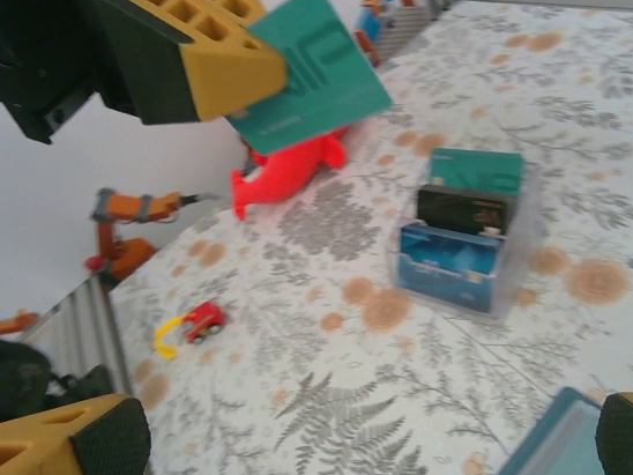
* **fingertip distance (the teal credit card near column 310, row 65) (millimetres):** 142
